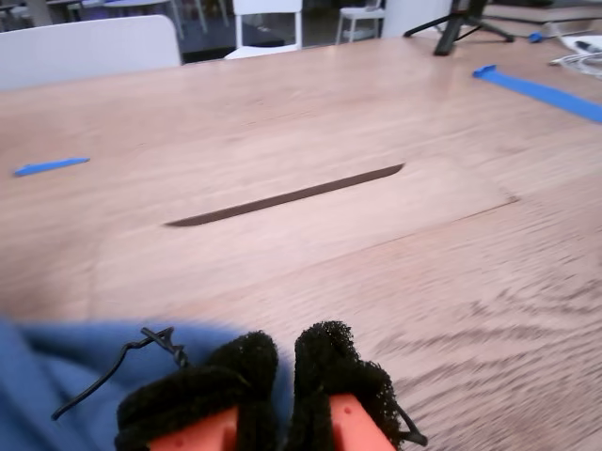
Between the point at (66, 413) and the point at (187, 66), how far is it (cm)? ~62.6 cm
Between the point at (490, 394) and the point at (530, 341), how far is it (cm)? ~3.9 cm
Between the point at (124, 203) and the point at (80, 273), how far is it (cm)? ~7.4 cm
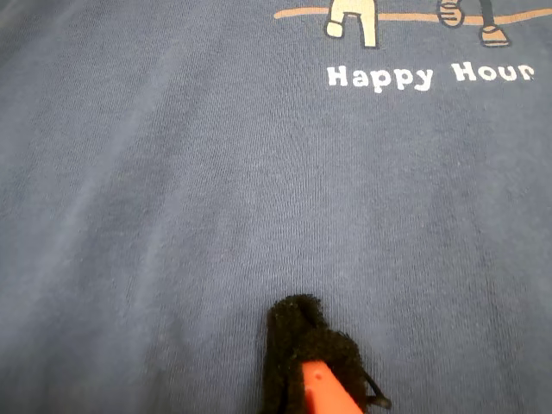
Between the point at (172, 268) and the point at (244, 39), how far is it (cm)? ~9.4 cm
Between the point at (356, 223) and the point at (450, 325), how far is it (cm)? ~3.7 cm
Between the point at (100, 169) and the point at (281, 146), how far is it (cm)? ~6.4 cm
